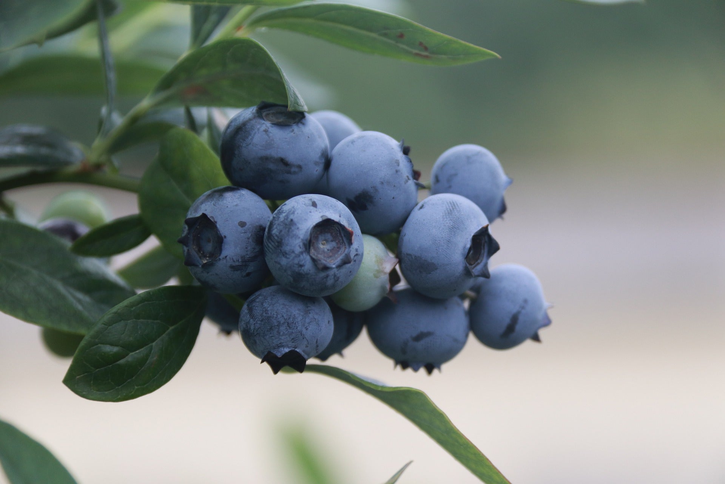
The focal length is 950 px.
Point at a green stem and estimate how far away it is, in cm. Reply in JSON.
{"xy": [119, 131], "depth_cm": 16.9}
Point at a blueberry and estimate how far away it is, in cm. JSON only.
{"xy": [273, 151], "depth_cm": 13.7}
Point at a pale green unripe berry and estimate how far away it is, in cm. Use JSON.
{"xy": [367, 278], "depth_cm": 14.1}
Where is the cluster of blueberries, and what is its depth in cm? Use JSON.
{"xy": [347, 251], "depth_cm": 13.2}
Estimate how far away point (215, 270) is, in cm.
13.5
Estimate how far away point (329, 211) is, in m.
0.131
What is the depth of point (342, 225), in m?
0.131
